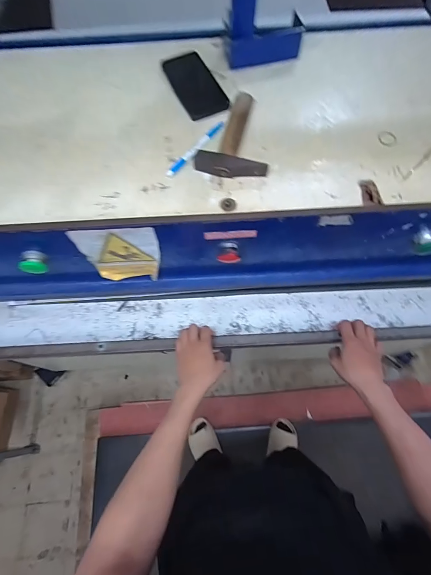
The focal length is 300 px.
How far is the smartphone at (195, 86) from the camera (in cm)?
55.1
